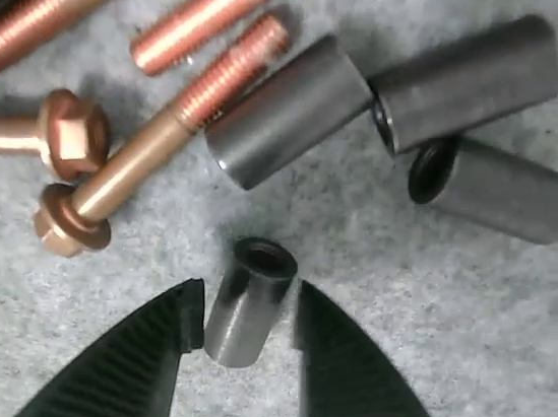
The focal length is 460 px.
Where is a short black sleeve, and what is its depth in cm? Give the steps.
Pixel: (248, 302)
Endpoints: (230, 367), (273, 241)
Size in the image = √((273 - 230)² + (367 - 241)²) = 133 px
Actual size ≈ 3.6 cm
Distance from the camera = focal length × actual size / size in the image = 460 × 3.6 / 133 = 12.5 cm
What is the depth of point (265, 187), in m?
0.121
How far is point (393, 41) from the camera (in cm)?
10.2
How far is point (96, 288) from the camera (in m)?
0.138
